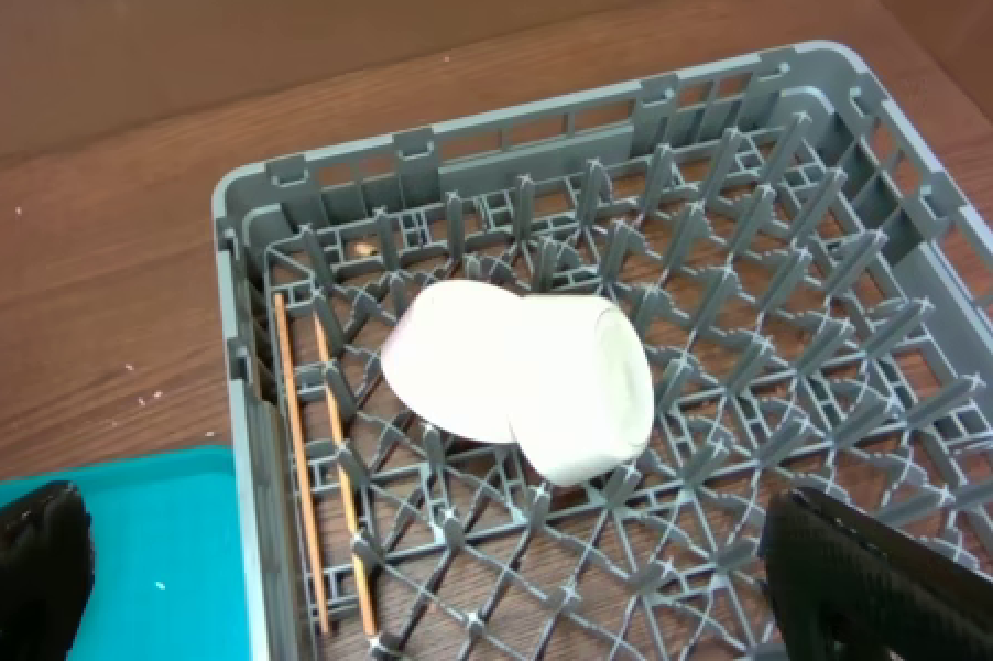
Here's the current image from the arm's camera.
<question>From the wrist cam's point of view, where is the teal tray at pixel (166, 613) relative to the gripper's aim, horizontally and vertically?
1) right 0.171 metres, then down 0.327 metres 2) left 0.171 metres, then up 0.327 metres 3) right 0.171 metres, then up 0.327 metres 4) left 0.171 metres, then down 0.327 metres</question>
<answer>4) left 0.171 metres, then down 0.327 metres</answer>
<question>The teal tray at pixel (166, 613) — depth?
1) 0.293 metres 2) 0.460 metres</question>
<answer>2) 0.460 metres</answer>
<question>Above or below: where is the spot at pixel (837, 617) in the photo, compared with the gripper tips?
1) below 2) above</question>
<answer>1) below</answer>
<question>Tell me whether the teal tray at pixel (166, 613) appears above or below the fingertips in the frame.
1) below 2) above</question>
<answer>1) below</answer>
